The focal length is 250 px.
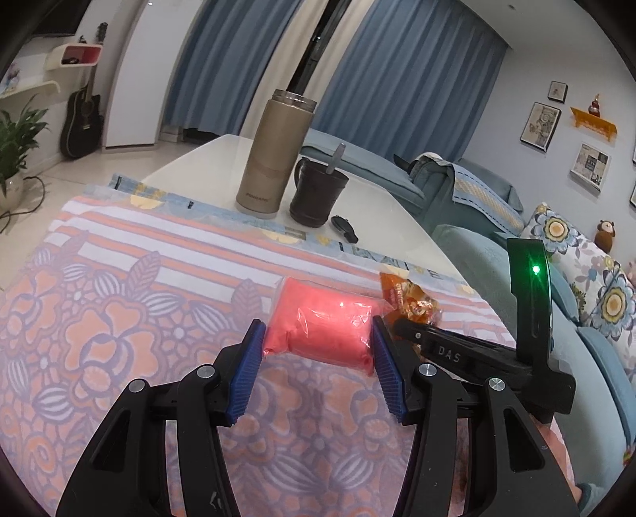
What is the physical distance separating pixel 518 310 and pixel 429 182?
1.237m

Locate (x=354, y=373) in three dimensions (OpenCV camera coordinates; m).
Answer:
(0.030, 0.091, 0.187)

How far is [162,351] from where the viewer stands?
134mm

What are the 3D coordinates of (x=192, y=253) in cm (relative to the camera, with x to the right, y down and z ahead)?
(-12.7, -1.0, 22.4)

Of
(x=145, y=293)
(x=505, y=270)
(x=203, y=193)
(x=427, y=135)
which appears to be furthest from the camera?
(x=427, y=135)

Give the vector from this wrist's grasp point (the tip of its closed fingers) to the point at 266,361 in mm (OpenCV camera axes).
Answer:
(-38, 37, 37)

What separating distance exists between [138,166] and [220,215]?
142.3 cm

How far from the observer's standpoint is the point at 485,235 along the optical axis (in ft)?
3.442

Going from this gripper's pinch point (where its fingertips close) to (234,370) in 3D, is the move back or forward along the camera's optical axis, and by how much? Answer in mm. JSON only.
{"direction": "back", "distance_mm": 55}

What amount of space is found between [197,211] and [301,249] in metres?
0.147

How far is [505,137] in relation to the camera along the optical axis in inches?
58.57

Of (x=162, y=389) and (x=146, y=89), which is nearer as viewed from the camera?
(x=162, y=389)

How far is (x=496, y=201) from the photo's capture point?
0.996 metres

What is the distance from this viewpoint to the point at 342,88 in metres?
1.668

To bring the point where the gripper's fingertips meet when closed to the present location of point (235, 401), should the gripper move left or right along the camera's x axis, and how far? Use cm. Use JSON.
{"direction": "left", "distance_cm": 2.6}

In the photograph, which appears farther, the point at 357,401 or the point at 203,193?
the point at 203,193

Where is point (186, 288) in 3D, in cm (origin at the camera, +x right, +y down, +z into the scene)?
(-11.3, 2.1, 18.7)

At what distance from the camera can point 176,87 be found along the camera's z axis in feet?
4.568

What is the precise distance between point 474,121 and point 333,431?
9.170 feet

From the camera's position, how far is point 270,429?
4.96 inches

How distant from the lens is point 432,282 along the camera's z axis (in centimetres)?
39.4

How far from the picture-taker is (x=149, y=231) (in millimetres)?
219

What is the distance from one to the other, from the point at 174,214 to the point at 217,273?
11.6cm

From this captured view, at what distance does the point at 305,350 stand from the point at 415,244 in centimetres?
49.2

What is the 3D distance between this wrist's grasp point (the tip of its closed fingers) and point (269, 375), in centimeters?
6.3

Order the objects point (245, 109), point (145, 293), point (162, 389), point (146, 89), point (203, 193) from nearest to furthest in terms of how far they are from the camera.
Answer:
1. point (162, 389)
2. point (145, 293)
3. point (203, 193)
4. point (146, 89)
5. point (245, 109)

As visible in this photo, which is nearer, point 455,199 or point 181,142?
point 455,199
